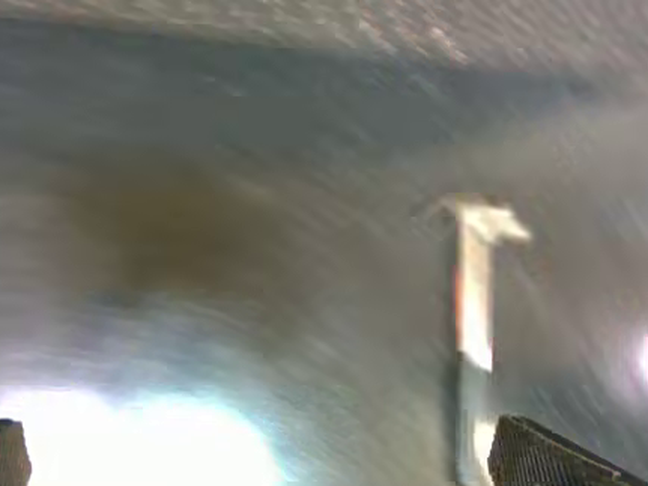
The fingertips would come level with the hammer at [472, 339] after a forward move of 190 millimetres.
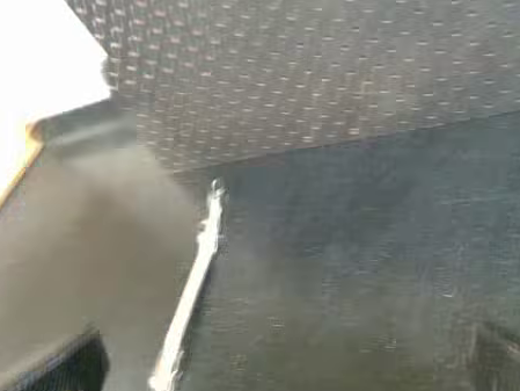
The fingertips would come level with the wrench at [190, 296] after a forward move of 201 millimetres.
